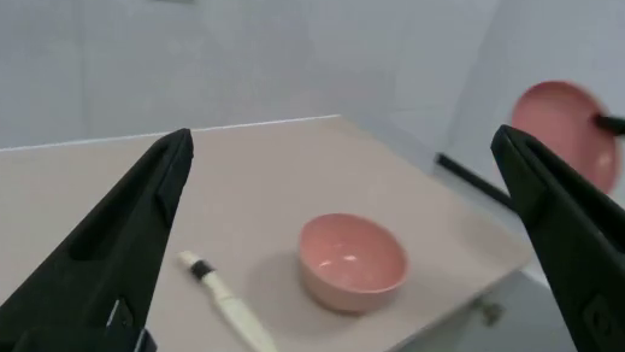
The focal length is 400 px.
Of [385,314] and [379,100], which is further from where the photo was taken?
[379,100]

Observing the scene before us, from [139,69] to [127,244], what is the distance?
730 millimetres

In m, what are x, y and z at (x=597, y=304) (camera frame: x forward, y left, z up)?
(0.083, -0.060, -0.027)

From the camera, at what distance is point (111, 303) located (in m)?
0.08

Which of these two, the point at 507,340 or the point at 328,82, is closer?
the point at 507,340

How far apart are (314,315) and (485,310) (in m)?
0.43

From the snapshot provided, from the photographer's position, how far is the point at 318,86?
1.01 metres

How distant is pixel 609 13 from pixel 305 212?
990 mm

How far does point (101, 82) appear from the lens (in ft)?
2.30

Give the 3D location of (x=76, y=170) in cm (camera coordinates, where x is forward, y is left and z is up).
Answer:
(68.0, 40.2, 0.9)

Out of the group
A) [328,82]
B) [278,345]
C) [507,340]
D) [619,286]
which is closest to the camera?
[619,286]

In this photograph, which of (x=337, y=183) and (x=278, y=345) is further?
(x=337, y=183)

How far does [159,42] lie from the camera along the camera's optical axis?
0.72 m

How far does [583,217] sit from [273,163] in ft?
2.50

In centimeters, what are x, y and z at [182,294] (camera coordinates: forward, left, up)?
(49.4, 16.0, -14.6)

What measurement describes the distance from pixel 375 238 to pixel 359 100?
636 mm

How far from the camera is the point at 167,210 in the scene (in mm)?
109

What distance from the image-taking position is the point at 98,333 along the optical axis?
0.227 ft

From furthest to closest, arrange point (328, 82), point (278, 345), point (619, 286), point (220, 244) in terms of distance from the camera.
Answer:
1. point (328, 82)
2. point (220, 244)
3. point (278, 345)
4. point (619, 286)

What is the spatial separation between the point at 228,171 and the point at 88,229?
0.69 m

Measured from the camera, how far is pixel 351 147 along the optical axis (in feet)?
3.21

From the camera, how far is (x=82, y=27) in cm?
63.8

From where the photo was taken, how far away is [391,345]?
0.49 meters
